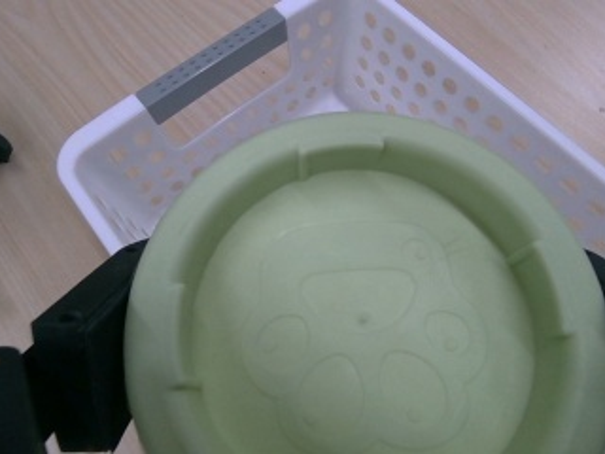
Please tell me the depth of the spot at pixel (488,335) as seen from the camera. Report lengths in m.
0.072
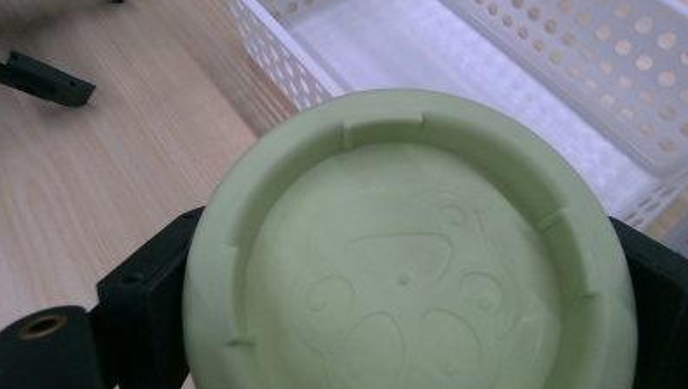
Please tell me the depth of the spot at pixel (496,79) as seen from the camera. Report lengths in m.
0.255
